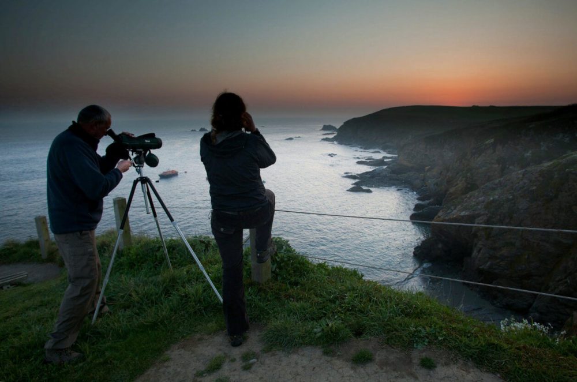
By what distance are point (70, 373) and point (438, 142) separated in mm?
58488

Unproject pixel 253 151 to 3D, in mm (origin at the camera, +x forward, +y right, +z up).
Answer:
(3209, -365, 413)

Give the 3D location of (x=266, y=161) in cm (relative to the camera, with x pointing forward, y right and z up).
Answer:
(334, -24, 32)

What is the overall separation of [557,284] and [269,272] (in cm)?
1428

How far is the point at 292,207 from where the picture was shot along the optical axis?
35188 millimetres

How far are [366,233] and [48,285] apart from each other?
24261 mm

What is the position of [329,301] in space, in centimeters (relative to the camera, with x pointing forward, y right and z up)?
(436, 58, -157)

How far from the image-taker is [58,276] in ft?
28.4

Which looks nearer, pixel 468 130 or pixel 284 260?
pixel 284 260

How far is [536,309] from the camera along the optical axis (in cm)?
1348

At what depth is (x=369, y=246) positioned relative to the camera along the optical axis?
25.0m

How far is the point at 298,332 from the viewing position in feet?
12.1

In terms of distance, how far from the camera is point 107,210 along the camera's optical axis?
34.5 metres

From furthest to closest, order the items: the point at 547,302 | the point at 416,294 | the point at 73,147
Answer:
the point at 547,302, the point at 416,294, the point at 73,147

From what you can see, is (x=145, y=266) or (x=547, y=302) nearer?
(x=145, y=266)

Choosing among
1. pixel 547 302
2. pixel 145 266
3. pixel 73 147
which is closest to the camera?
pixel 73 147

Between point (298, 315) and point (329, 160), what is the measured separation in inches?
2800

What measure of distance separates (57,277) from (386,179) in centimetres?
4562

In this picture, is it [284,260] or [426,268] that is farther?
[426,268]

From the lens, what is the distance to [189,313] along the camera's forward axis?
437 cm

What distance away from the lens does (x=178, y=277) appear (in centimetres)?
515

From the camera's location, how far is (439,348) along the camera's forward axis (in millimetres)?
3355

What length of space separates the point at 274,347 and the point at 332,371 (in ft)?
2.48
